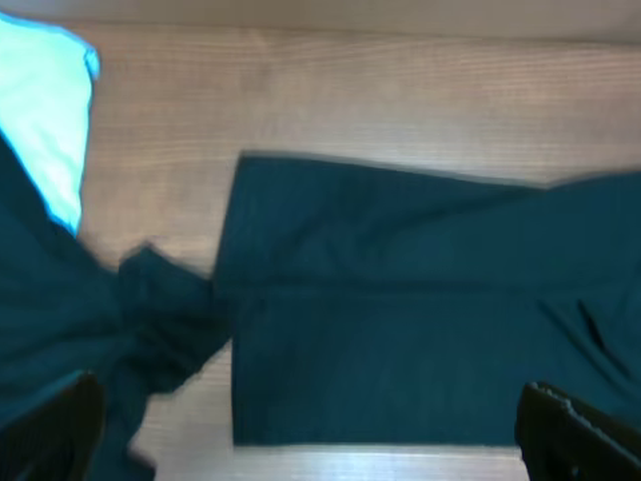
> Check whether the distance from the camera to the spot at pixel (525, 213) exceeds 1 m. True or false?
false
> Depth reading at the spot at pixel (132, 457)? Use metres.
approx. 0.424 m
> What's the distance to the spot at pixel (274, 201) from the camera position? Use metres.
approx. 0.471 m
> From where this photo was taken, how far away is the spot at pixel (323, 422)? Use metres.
approx. 0.442 m
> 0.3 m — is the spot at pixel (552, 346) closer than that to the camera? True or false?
false
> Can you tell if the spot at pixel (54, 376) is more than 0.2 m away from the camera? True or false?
true
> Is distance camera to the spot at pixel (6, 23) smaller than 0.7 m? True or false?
true
